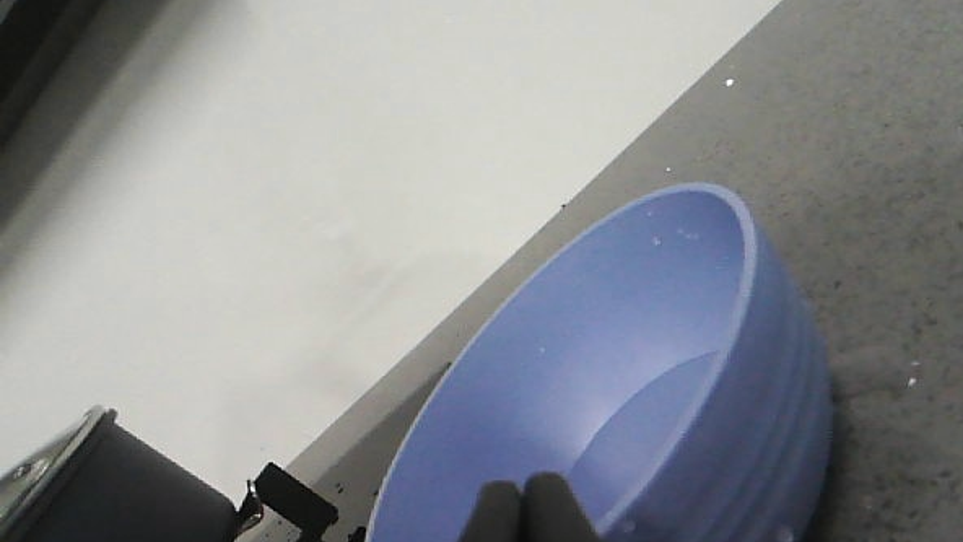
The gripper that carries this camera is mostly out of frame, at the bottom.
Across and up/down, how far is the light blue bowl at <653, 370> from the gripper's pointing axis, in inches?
1.9 in to the right, then 2.0 in down
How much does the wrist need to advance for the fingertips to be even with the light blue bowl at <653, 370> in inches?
About 6.8 in
